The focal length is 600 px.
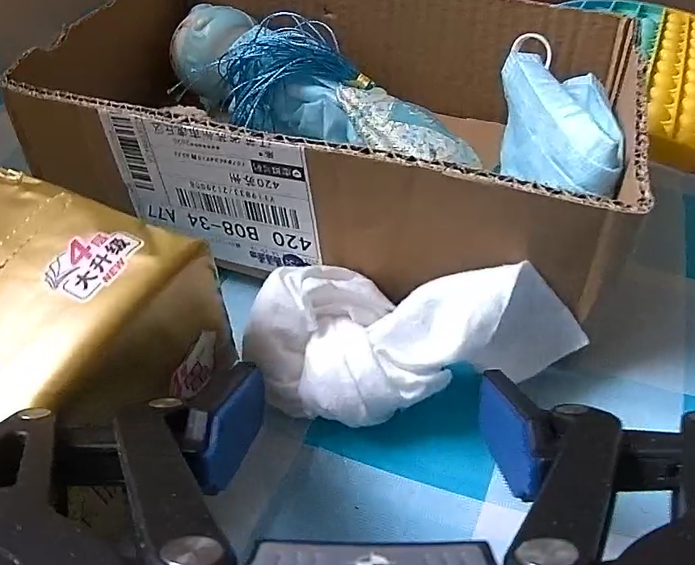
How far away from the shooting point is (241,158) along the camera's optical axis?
16.8cm

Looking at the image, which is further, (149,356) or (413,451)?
(413,451)

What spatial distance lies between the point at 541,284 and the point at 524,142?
0.06m

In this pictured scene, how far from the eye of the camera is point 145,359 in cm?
13.8

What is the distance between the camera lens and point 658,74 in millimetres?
294

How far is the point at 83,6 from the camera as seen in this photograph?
0.42 metres

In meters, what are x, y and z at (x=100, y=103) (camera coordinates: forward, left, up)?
(0.178, 0.081, 0.057)

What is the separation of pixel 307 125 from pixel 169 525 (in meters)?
0.20

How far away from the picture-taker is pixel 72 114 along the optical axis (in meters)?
0.18

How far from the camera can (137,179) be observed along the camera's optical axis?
0.19m

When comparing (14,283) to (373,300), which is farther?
(373,300)

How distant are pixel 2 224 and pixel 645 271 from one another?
0.727ft

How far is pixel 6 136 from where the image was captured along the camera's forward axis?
298 mm

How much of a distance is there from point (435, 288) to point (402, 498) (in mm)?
58

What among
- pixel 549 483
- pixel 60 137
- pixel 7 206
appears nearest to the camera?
pixel 549 483

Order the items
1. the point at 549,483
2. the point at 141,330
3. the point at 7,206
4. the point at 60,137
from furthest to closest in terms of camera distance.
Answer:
the point at 60,137, the point at 7,206, the point at 141,330, the point at 549,483

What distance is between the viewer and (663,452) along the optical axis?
0.08 meters

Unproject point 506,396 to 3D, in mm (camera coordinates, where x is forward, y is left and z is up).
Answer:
(115, -31, -23)

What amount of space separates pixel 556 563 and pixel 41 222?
147 mm

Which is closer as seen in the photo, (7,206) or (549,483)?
(549,483)

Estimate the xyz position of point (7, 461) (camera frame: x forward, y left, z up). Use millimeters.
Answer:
(79, 52, -28)

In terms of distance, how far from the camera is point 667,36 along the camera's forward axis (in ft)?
1.09
